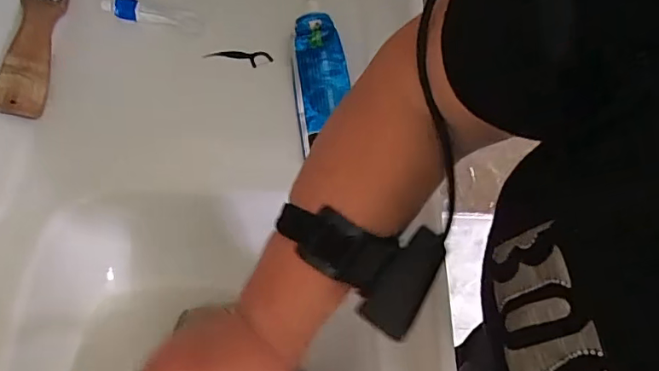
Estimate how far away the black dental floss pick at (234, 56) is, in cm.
53.8
